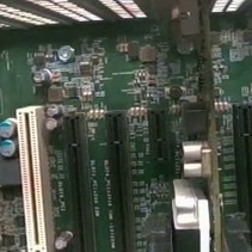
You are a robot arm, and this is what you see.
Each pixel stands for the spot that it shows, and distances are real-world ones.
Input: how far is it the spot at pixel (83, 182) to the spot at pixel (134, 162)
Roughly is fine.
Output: Around 0.03 meters, point to point.
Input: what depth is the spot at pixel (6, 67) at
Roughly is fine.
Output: The camera is 0.24 meters from the spot at pixel (6, 67).
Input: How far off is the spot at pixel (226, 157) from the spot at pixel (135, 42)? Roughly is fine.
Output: Estimated: 0.07 meters.
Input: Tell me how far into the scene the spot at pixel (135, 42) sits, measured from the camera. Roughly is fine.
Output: Approximately 0.23 meters.
